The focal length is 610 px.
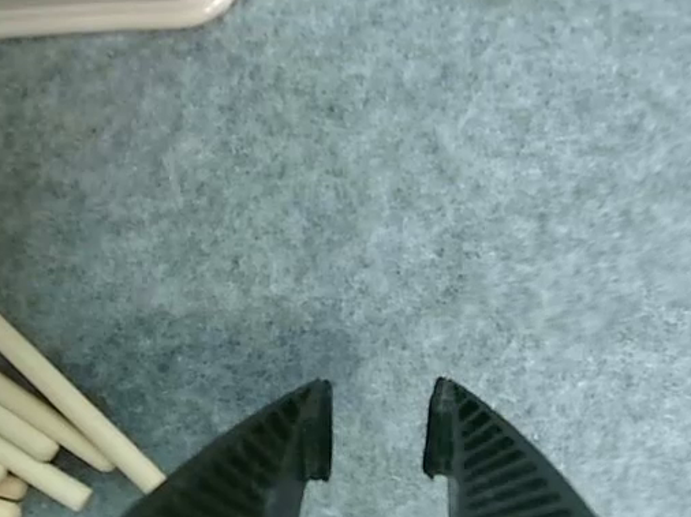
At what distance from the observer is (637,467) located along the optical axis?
14.6 centimetres

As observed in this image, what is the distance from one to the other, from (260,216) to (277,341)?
0.102 feet

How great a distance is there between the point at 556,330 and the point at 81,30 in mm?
138

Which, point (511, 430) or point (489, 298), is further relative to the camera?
point (489, 298)

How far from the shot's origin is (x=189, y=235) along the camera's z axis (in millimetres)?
152

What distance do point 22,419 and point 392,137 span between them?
11.0cm

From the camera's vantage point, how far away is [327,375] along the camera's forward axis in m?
0.149

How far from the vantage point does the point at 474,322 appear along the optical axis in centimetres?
15.0

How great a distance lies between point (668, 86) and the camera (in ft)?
0.514

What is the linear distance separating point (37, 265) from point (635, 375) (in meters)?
0.148

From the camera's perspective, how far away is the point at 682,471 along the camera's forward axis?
5.74 inches

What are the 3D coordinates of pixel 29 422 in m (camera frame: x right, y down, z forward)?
(-0.073, 0.038, 0.145)

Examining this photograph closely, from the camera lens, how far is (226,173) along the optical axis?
6.05 inches

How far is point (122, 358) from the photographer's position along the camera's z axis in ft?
0.488

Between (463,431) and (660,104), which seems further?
(660,104)

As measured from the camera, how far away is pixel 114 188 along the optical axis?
0.503 feet

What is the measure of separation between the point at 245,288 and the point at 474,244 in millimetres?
58

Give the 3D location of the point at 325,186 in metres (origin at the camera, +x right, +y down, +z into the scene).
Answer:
(-0.005, -0.018, 0.153)

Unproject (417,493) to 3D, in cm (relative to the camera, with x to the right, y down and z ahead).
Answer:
(1.7, 5.7, 14.6)

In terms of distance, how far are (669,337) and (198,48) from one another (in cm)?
13.7

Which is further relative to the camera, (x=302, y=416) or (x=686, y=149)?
(x=686, y=149)
